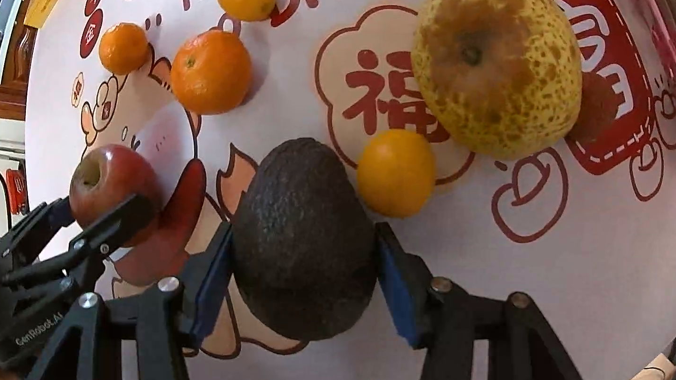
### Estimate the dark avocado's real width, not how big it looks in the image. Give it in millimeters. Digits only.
50

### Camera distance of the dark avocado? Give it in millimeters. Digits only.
86

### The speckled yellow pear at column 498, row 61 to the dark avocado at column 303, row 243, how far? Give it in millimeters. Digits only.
79

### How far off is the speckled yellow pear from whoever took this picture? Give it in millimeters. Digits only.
64

